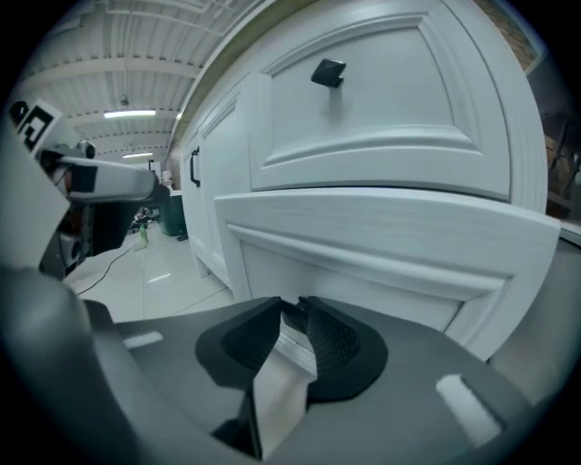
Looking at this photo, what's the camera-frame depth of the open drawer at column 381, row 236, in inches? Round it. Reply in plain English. Approximately 4 in.
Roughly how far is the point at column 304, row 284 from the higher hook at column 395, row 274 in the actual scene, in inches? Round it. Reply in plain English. I can't tell, because I don't see any higher hook.
